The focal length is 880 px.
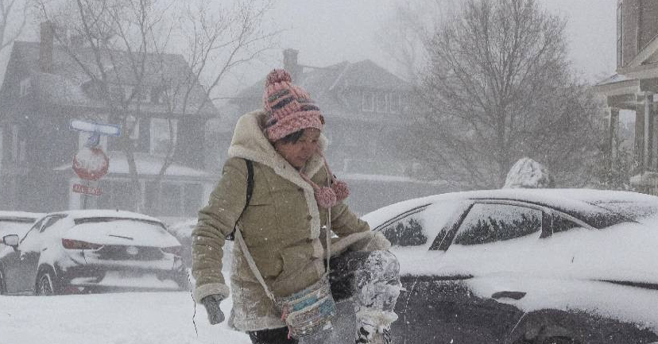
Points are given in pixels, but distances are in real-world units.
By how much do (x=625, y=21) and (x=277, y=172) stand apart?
21.2 meters

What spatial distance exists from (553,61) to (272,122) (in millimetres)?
18792

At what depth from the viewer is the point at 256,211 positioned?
151 inches

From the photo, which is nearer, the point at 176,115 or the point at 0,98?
the point at 176,115

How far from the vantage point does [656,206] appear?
5009 millimetres

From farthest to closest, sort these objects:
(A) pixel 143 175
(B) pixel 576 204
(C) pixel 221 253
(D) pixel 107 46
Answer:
1. (A) pixel 143 175
2. (D) pixel 107 46
3. (B) pixel 576 204
4. (C) pixel 221 253

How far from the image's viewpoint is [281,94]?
3.90m

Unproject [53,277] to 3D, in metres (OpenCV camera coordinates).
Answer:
(-3.28, 1.26, 10.37)

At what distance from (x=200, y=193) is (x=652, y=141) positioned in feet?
87.0

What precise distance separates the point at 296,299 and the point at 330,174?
0.64 metres

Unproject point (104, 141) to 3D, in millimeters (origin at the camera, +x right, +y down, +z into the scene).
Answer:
(-10385, -1396, 40432)

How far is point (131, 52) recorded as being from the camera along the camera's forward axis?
2961 cm

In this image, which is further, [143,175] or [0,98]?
[0,98]

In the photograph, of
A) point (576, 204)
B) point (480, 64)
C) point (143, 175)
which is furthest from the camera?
point (143, 175)

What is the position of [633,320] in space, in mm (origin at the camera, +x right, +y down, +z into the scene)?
(1471, 718, 4257)

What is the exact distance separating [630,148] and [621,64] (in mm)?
3324

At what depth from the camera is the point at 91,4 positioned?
99.2ft

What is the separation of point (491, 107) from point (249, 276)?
18493 millimetres

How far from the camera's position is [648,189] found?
62.4 ft

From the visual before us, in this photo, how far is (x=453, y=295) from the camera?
515 cm

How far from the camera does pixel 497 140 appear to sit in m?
21.7

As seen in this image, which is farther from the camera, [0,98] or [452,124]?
[0,98]

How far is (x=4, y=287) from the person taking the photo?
12.3 metres
